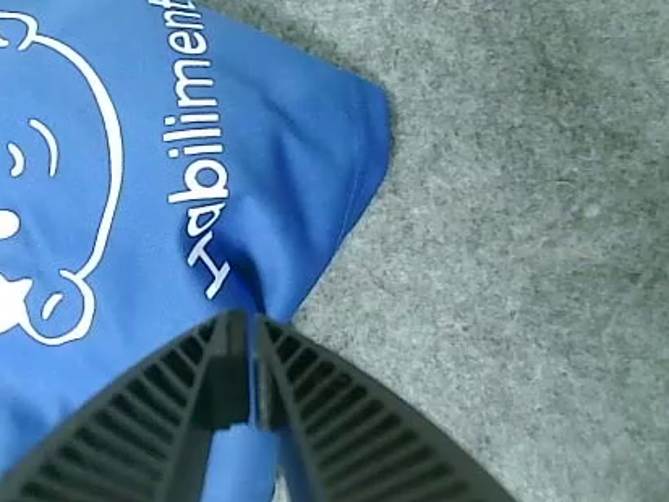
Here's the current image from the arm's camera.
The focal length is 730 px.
Question: Work out how far the spot at (183, 7) is from the camera's viewpoint.
Answer: 26.9cm

Question: the depth at the spot at (643, 460)?
Answer: 28.2cm

Question: depth of the spot at (491, 243)
Answer: 29.0cm

Question: So which is further, the spot at (159, 400) or the spot at (400, 128)?
Answer: the spot at (400, 128)

